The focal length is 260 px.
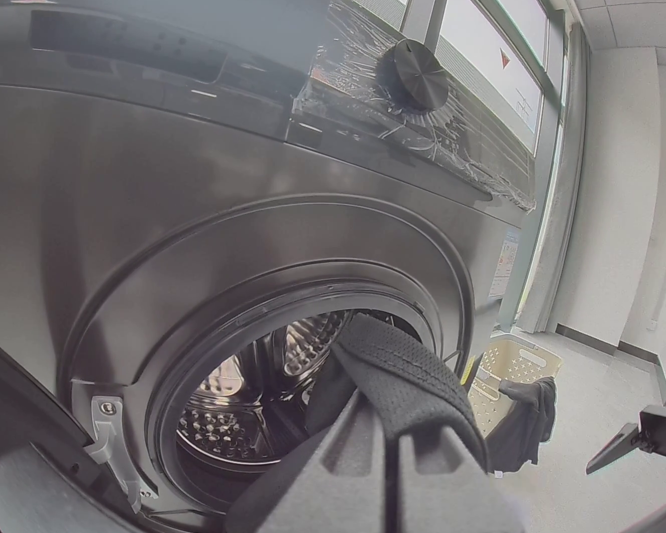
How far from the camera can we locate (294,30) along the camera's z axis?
11.5 cm

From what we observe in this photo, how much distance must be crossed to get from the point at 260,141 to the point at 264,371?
1.668 ft

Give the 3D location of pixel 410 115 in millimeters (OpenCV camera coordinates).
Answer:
(54, -111, 166)

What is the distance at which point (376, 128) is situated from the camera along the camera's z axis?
16.1cm

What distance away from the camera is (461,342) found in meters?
0.33

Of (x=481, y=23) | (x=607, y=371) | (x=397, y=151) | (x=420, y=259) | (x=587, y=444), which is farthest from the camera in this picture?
(x=607, y=371)

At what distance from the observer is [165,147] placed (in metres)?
0.12

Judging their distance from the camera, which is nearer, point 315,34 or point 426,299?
point 315,34

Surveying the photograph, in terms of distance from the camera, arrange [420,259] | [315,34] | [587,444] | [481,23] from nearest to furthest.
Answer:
[315,34], [420,259], [587,444], [481,23]

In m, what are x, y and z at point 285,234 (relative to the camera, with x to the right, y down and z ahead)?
(-0.031, -0.020, 0.171)

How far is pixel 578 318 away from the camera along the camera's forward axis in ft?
5.25

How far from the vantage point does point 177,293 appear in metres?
0.15

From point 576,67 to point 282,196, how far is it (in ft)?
9.14

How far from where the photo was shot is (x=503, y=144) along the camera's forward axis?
24.6 cm

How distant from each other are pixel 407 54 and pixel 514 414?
74.1 cm

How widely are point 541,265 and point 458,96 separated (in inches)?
81.55

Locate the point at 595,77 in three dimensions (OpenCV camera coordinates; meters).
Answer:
(2.279, -1.678, 1.191)

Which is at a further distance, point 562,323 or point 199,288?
point 562,323

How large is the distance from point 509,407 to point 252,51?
0.77 metres

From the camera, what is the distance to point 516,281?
1.71m

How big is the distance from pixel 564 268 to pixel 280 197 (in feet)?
8.10

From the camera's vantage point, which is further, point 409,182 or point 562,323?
point 562,323

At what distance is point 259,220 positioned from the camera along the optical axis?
15.8cm
